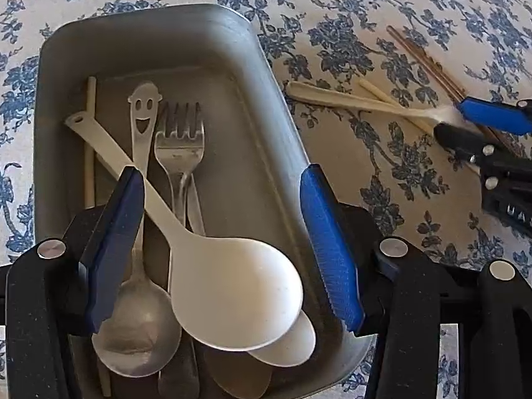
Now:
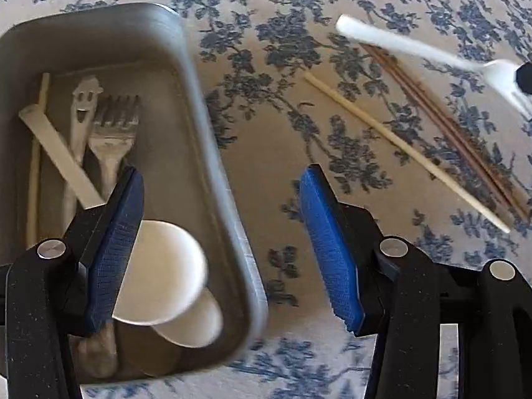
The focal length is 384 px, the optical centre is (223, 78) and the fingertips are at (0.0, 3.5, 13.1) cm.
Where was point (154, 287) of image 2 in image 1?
[244, 309]
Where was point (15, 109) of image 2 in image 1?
[62, 117]
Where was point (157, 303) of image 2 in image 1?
[250, 326]
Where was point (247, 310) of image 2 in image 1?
[332, 326]
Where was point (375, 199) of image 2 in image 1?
[434, 204]
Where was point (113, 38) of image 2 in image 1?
[169, 42]
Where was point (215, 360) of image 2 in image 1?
[305, 378]
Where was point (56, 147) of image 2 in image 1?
[118, 160]
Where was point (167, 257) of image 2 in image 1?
[256, 277]
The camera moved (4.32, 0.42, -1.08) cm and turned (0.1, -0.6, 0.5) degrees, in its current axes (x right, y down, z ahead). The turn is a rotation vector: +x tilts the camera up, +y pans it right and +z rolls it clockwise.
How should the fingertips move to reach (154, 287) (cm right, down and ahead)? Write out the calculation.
Same point in image 1: (244, 309)
Lens distortion: too large to triangulate
Depth ≈ 15.0 cm
Right of the camera ≈ -3.1 cm
Down from the camera ≈ 9.2 cm
Offset = (right, down, depth) - fingertips = (-3.1, 9.2, 15.0) - (0.0, 3.5, 13.1) = (-3.1, 5.7, 1.9) cm
Between the fingers? no
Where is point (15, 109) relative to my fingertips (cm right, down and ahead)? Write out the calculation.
Same point in image 1: (62, 117)
Lens distortion: too large to triangulate
Depth ≈ 22.5 cm
Right of the camera ≈ -13.6 cm
Down from the camera ≈ 2.0 cm
Offset = (right, down, depth) - fingertips = (-13.6, 2.0, 22.5) - (0.0, 3.5, 13.1) = (-13.6, -1.5, 9.4) cm
Between the fingers? no
